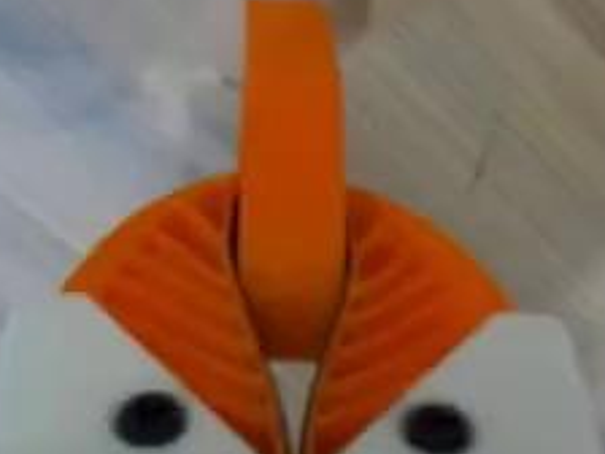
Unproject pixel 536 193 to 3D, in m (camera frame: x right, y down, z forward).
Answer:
(0.066, -0.010, 0.284)

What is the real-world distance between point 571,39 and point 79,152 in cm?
13.7

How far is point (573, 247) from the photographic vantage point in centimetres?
29.3

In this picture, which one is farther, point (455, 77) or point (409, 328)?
point (455, 77)

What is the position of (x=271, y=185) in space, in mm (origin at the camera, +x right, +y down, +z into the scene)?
(-6, -8, 175)

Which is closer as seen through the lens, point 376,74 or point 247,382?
point 247,382

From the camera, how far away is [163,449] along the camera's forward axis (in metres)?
0.133

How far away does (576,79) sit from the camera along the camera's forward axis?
26.7 cm

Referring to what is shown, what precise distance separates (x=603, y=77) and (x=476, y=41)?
0.036 m

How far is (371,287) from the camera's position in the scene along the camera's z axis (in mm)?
168

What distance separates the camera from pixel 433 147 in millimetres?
276

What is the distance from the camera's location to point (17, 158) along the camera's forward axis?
0.899ft

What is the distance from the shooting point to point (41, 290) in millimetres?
294

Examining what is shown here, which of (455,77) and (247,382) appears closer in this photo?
(247,382)

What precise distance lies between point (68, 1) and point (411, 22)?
90 millimetres

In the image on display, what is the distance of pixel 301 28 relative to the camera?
0.194 meters

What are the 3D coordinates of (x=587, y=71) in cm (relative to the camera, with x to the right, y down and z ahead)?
(7.6, -4.2, 26.6)

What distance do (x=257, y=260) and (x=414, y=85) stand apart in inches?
4.43

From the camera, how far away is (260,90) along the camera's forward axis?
0.185 metres

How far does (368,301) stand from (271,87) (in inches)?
1.82
